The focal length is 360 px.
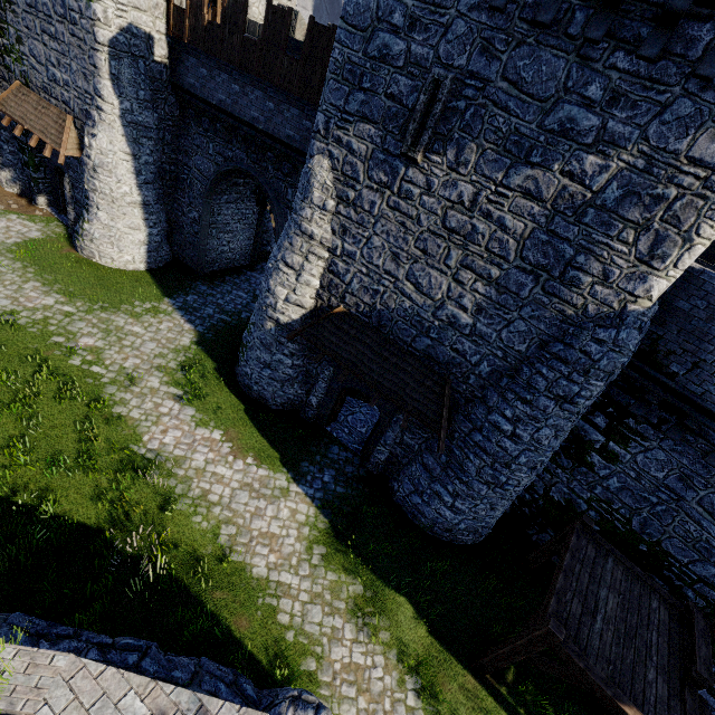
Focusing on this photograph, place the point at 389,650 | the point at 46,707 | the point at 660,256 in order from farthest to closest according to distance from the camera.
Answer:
1. the point at 389,650
2. the point at 660,256
3. the point at 46,707

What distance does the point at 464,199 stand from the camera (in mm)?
8914

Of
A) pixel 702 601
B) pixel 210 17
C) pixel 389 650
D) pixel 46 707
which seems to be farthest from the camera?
pixel 210 17

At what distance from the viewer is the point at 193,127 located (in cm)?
1669

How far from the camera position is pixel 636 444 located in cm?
1042

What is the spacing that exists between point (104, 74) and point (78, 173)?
5199mm

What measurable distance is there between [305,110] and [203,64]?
5458mm

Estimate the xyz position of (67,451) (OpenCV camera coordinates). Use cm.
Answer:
(-857, 279, 1057)

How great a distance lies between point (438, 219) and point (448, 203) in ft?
1.46

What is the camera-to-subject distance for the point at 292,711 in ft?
16.8

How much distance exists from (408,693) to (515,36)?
15027 mm

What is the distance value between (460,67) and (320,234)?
17.8ft

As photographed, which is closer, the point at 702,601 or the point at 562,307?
the point at 562,307

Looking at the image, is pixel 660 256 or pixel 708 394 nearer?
pixel 660 256

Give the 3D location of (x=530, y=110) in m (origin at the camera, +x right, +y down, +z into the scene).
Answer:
(3.68, -5.28, 7.63)

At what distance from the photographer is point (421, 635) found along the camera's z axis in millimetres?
9781

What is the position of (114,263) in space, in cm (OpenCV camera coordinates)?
(-1218, -473, 1792)

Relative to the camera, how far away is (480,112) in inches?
318

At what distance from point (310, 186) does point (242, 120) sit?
672 centimetres

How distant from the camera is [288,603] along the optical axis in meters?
9.45

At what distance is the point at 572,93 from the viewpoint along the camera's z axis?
7.19m

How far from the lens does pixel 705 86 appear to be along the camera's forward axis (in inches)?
247

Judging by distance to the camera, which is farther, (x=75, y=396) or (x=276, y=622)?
(x=75, y=396)
